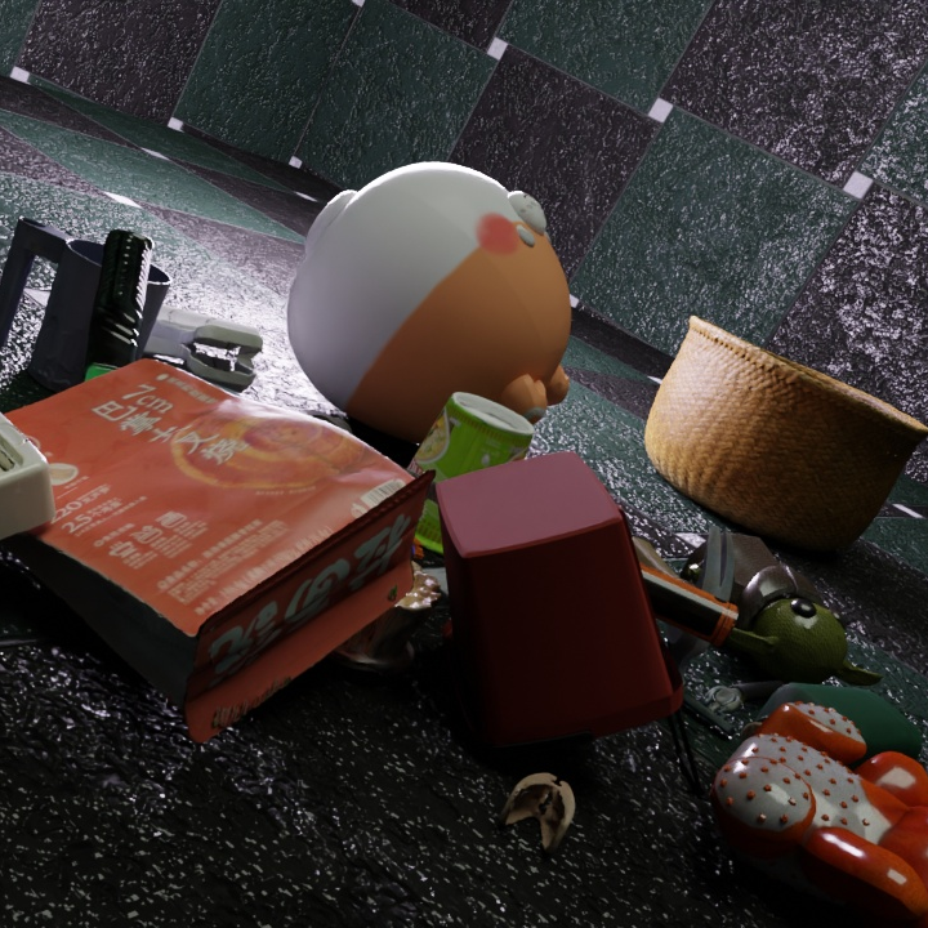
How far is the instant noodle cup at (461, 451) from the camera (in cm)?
91.5
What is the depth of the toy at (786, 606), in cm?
95.5
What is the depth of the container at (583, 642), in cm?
67.3
